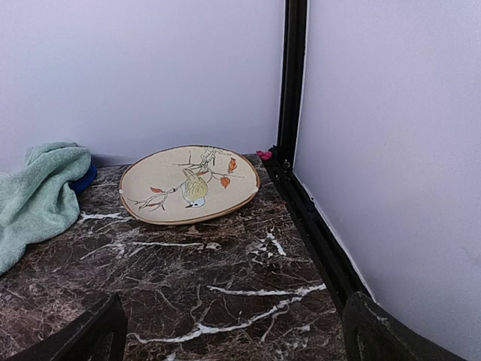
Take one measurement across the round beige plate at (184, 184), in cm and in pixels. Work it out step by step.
Real span ≈ 19.3 cm
Edges: (120, 195), (257, 174)
Span in pixels = sqrt((257 - 120)^2 + (195 - 174)^2) = 139 px
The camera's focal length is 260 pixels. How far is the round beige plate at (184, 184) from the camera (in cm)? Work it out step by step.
Depth = focal length * real span / span in pixels = 260 * 19.3 / 139 = 36.1 cm
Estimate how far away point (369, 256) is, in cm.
27.2
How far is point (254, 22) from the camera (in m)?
0.389
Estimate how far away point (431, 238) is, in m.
0.177
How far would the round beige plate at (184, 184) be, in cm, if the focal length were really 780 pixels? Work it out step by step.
Depth = focal length * real span / span in pixels = 780 * 19.3 / 139 = 108.3 cm
